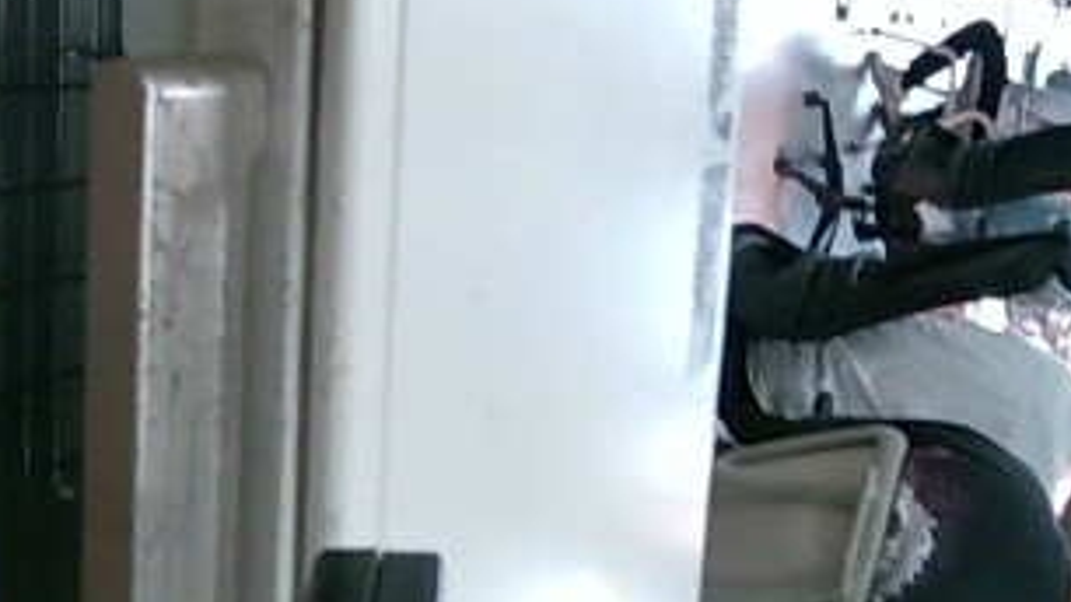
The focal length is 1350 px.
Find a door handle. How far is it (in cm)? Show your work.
Pixel: (180, 390)
Edges: (85, 409), (239, 416)
Size in the image = √((239 - 85)² + (416 - 409)²) = 154 px
True size ≈ 2.4 cm
Distance from the camera = focal length × true size / size in the image = 1350 × 2.4 / 154 = 21.0 cm
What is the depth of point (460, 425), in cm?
24.6
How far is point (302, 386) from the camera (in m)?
0.211
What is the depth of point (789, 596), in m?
1.420
